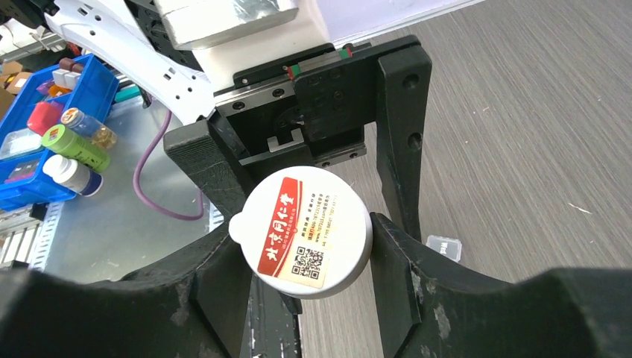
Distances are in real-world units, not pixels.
Distance, the spot at pixel (x=213, y=219) to the spot at pixel (x=433, y=29)? Answer in a sentence. The spot at pixel (x=213, y=219) and the spot at pixel (x=433, y=29) sit about 52.9 centimeters from each other.
what is distance of the spot at pixel (x=78, y=96) to the camera
Answer in a sentence. The scene depth at the spot at pixel (x=78, y=96) is 67.7 centimeters.
Estimate the distance between the camera and the spot at pixel (x=143, y=203). Answer in a sentence. From the viewpoint of this photo, the spot at pixel (x=143, y=203) is 59.0 centimeters away.
I'd like the distance from the camera to the spot at pixel (x=213, y=219). Answer in a sentence. The range from the camera to the spot at pixel (x=213, y=219) is 53.3 centimeters.
If I'm looking through this camera, how far away is the spot at pixel (x=142, y=245)? Answer in a sentence. Seen from the camera, the spot at pixel (x=142, y=245) lies at a depth of 54.4 centimeters.
